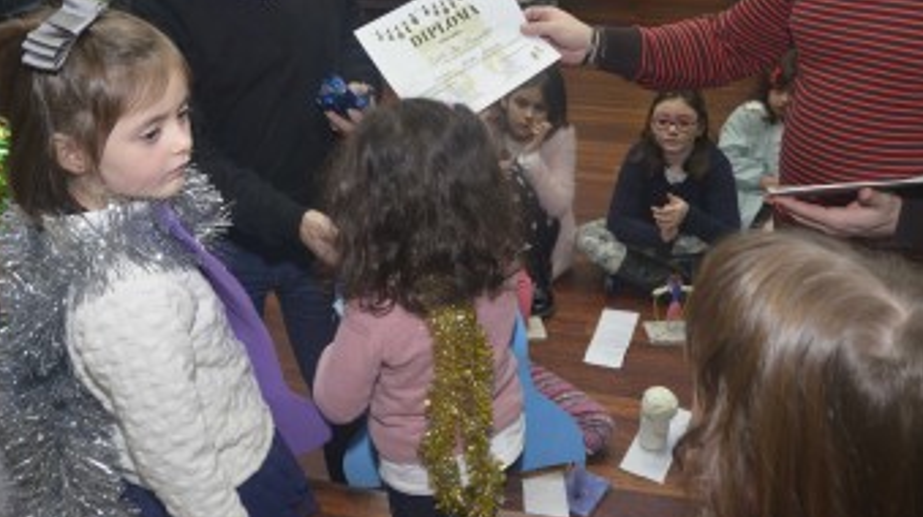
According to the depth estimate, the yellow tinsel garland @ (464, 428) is 1.5 meters from the camera.
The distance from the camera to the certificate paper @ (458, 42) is 1.7 meters.
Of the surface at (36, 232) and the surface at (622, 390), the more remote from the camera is the surface at (622, 390).
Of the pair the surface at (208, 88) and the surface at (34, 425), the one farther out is the surface at (208, 88).
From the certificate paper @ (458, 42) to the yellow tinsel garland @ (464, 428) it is 0.6 meters.
